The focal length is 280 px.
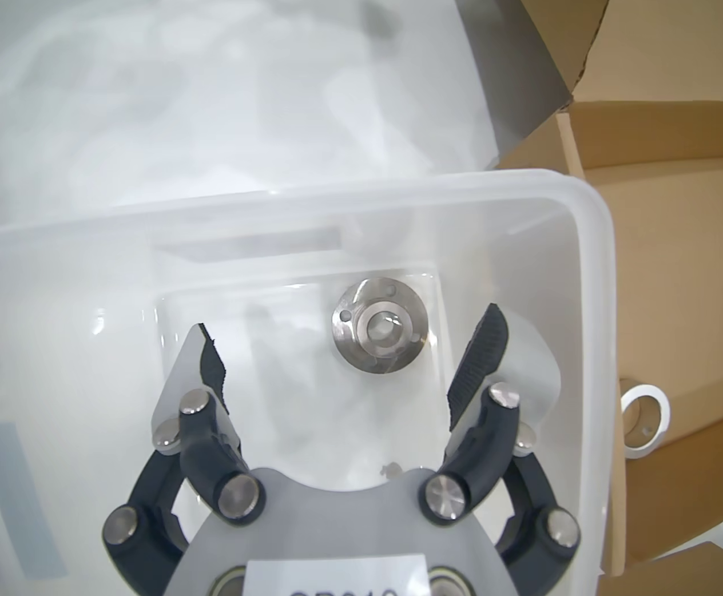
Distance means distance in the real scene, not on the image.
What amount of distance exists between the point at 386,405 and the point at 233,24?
27.0 centimetres

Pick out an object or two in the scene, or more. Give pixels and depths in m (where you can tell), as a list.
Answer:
- clear plastic bin (591, 234)
- round metal flange (380, 328): 0.173 m
- white ring (643, 415)

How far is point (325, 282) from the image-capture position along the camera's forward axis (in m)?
0.171

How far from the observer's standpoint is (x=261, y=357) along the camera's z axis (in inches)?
6.70

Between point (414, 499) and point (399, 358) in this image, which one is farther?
point (399, 358)

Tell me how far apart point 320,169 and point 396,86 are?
75 mm

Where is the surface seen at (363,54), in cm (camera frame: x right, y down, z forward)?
(0.1, -15.8, 16.8)

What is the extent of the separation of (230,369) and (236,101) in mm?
171

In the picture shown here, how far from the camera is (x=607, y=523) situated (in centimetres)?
11.1

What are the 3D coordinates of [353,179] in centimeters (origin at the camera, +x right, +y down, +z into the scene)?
(-0.6, -7.3, 17.0)

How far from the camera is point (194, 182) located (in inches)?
6.46

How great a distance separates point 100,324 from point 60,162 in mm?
111

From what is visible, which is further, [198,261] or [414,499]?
[198,261]

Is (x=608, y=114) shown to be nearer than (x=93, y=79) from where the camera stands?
Yes

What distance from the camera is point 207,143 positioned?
164 millimetres

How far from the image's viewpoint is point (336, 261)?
0.170m

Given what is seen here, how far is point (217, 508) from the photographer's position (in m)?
0.054

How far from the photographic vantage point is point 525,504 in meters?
0.067
